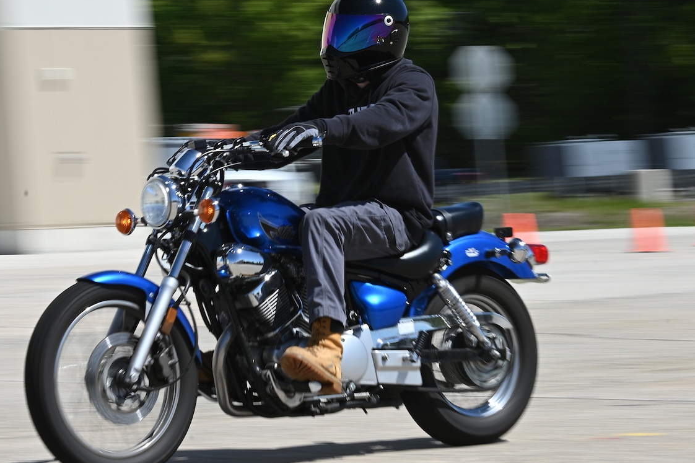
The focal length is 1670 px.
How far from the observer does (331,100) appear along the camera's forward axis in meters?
6.99

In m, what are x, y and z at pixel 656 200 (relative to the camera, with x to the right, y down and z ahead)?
(6.01, -0.60, 32.28)

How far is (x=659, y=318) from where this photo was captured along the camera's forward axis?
12345mm

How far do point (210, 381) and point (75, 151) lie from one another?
62.4 feet

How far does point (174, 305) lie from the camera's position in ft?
20.4

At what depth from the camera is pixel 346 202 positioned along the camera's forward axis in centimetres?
666

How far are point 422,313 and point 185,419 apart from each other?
1.16 metres

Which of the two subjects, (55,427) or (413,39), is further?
(413,39)

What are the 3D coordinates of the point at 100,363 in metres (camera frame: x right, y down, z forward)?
(-0.90, 0.48, 6.11)

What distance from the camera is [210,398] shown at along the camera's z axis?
6.54 m

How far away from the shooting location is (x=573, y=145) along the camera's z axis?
3768 cm

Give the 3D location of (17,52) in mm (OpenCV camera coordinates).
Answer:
(-4819, -2616, 24491)

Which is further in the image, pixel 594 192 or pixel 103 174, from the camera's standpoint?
pixel 594 192

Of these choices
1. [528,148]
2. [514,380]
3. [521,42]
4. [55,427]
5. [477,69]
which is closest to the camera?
[55,427]

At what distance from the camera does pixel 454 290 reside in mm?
6920

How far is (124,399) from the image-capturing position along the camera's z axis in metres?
6.15

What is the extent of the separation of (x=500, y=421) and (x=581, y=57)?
1850 inches

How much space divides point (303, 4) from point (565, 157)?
21.6 meters

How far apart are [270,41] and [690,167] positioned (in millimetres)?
23688

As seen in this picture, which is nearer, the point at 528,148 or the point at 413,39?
the point at 528,148

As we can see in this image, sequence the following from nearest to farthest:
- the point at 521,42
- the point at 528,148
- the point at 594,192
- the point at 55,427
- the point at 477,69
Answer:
the point at 55,427 → the point at 477,69 → the point at 594,192 → the point at 528,148 → the point at 521,42

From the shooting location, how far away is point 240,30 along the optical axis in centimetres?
6017

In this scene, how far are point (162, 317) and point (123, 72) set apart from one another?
19801 mm
